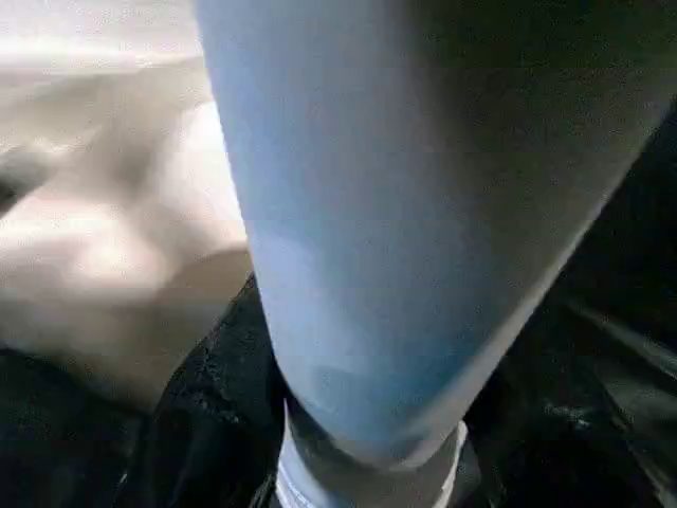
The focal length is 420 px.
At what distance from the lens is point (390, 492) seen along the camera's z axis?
0.308 feet

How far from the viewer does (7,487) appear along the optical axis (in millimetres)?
127

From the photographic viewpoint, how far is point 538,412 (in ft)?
0.230

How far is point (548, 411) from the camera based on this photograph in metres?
0.070
